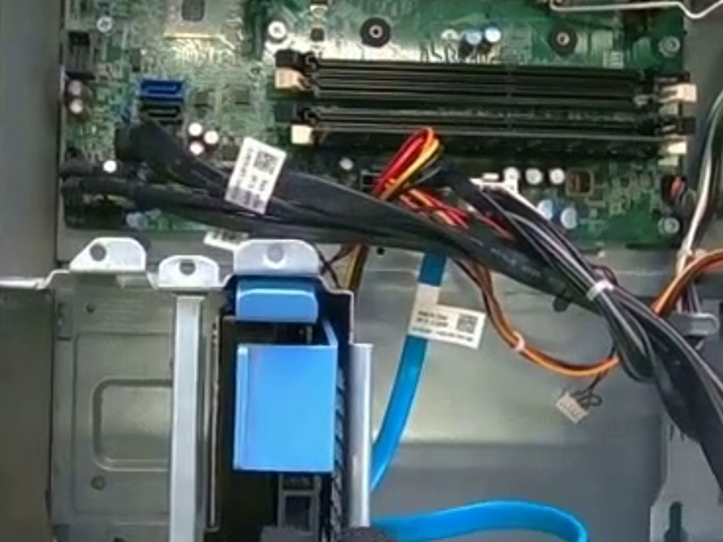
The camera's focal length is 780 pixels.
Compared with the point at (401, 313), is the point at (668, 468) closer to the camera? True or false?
True
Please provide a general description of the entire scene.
The photo shows the interior of an open computer case with a metal chassis. A green circuit board occupies the upper part, with bundles of black and multicoloured cables running across it. Below it are a metal bay holding a bright blue plastic part, and flat blue cables lying on the grey metal surface.
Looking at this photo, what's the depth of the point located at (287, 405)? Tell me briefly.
0.160 metres from the camera.
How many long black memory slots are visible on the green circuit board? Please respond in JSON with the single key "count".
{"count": 2}
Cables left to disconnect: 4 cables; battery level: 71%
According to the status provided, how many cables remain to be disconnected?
4 cables
